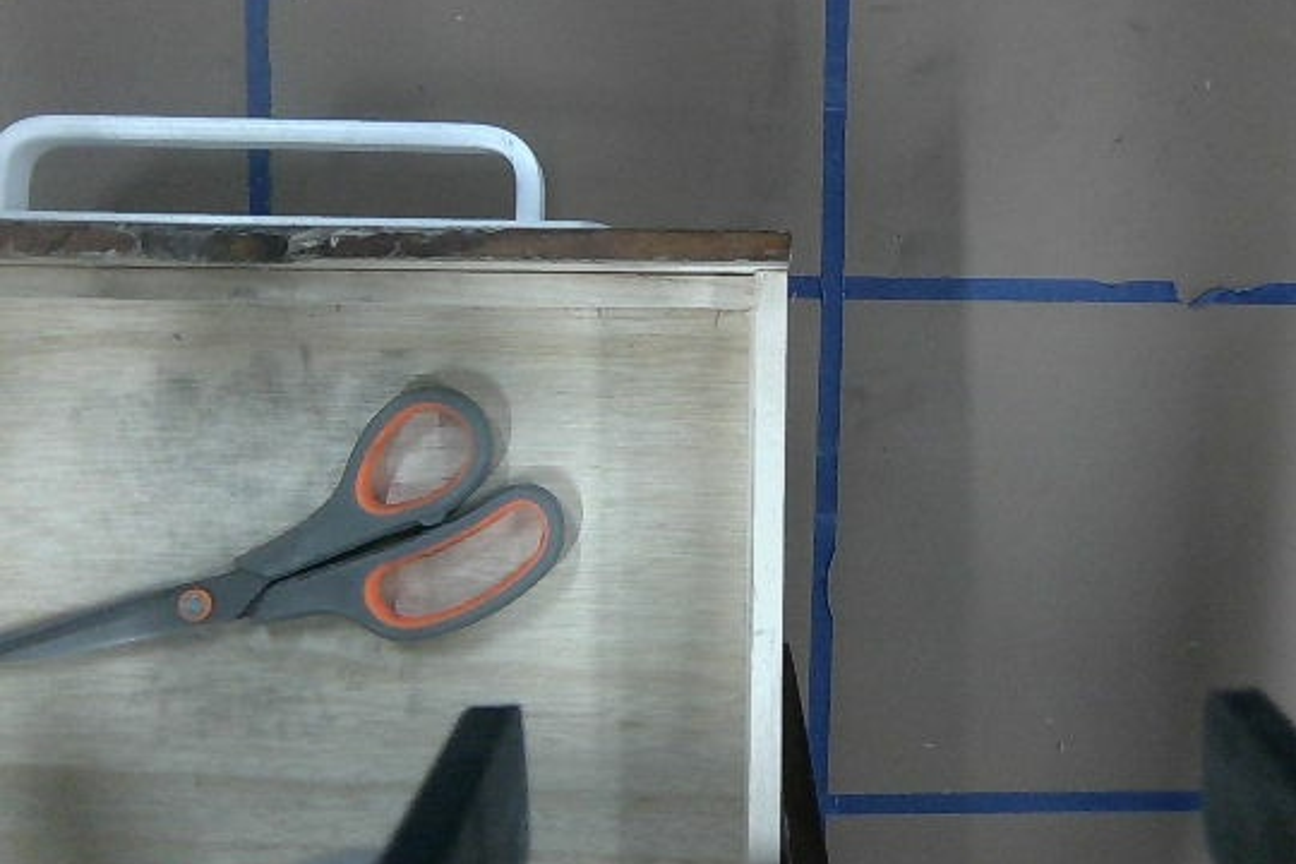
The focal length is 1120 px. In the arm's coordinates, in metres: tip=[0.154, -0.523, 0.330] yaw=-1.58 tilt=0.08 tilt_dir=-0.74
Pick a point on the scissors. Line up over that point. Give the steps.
Scissors: at (397, 553)
Where the gripper would land: (788, 483)
Gap right in the picture ≈ -0.127 m
Gap up in the picture ≈ -0.027 m
Picture right, in the arm's axes = (cos(yaw), sin(yaw)) = (cos(-1.58), sin(-1.58)) = (-0.009, -1.000)
Picture up, in the arm's axes = (-sin(yaw), cos(yaw)) = (1.000, -0.009)
Move = gap right · picture right + gap up · picture up = -0.127 · (-0.009, -1.000) + (-0.027) · (1.000, -0.009) = (-0.026, 0.127) m
New position = tip + move = (0.154, -0.523) + (-0.026, 0.127) = (0.128, -0.396) m
Length of the move = √((-0.026)² + 0.127²) = 0.130 m
Lined up to begin with (within 0.02 m)? 0.130 ≥ 0.02, so no
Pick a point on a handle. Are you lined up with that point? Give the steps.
Handle: at (505, 546)
Where the gripper would land: (788, 483)
Gap right in the picture ≈ -0.094 m
Gap up in the picture ≈ -0.028 m
Picture right, in the arm's axes = (cos(yaw), sin(yaw)) = (cos(-1.58), sin(-1.58)) = (-0.009, -1.000)
Picture up, in the arm's axes = (-sin(yaw), cos(yaw)) = (1.000, -0.009)
Move = gap right · picture right + gap up · picture up = -0.094 · (-0.009, -1.000) + (-0.028) · (1.000, -0.009) = (-0.027, 0.094) m
New position = tip + move = (0.154, -0.523) + (-0.027, 0.094) = (0.127, -0.429) m
Length of the move = √((-0.027)² + 0.094²) = 0.098 m
Lined up (within 0.02 m)? 0.098 ≥ 0.02, so no
